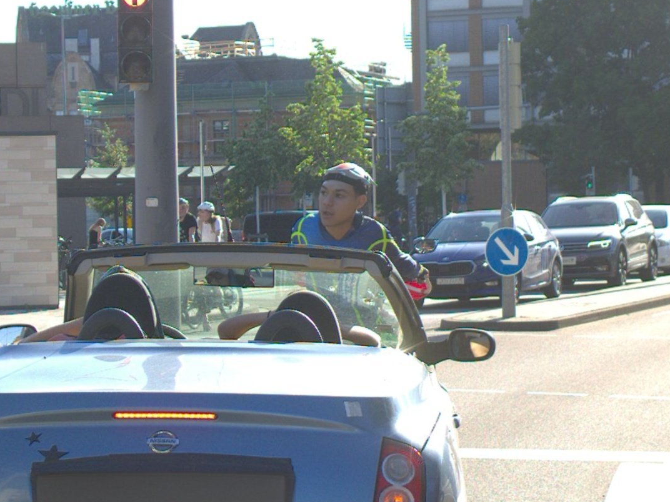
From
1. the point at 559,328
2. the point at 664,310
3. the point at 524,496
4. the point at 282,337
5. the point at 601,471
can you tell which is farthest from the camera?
the point at 664,310

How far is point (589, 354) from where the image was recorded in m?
22.3

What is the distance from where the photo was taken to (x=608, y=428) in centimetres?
1517

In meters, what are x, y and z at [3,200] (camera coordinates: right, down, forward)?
(-5.36, -0.81, 34.47)

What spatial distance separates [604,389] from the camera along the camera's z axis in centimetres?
1841

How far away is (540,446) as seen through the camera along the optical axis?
13.9 m

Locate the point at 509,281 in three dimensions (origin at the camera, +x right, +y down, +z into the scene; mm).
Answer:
(2592, 462, 32149)

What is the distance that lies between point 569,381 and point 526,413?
10.0 ft

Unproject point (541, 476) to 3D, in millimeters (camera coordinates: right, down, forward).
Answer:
(1195, 1298, 12476)

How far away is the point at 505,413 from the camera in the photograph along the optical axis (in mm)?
16127

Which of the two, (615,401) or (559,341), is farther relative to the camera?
(559,341)

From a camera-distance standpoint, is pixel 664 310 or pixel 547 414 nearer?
pixel 547 414

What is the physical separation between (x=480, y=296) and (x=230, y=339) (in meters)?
25.0

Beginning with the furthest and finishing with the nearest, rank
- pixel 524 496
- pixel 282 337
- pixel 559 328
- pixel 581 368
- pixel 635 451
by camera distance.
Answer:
pixel 559 328
pixel 581 368
pixel 635 451
pixel 524 496
pixel 282 337

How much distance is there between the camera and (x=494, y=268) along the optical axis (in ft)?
105

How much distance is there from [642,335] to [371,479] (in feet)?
63.9

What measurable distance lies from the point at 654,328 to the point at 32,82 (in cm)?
4855

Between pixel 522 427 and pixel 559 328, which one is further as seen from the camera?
pixel 559 328

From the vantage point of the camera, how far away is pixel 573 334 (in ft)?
83.0

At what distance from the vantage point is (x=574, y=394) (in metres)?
17.8

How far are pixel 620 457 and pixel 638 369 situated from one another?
7.13 metres

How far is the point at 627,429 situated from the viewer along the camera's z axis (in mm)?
15302

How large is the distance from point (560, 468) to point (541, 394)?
4.96 m
